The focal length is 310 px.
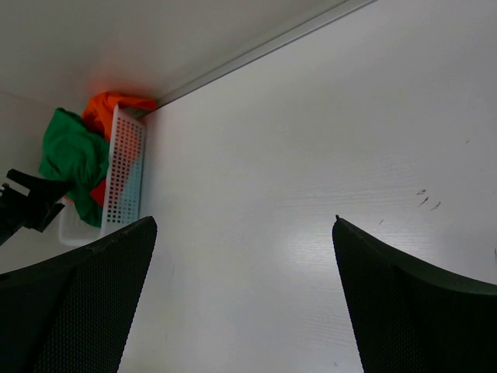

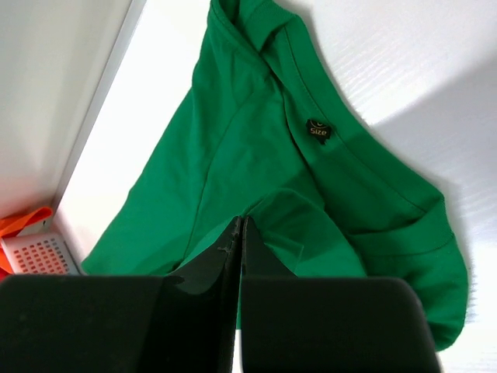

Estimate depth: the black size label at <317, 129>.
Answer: 19.9 centimetres
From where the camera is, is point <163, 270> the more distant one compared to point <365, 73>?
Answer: yes
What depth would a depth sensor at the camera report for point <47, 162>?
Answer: 51.1 centimetres
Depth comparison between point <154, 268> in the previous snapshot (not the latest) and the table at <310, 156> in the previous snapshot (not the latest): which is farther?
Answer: point <154, 268> in the previous snapshot (not the latest)
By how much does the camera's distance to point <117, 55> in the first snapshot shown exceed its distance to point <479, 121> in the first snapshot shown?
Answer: 27.7 centimetres
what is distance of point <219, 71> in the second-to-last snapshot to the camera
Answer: 64.6 centimetres
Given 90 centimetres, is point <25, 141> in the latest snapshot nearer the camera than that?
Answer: yes
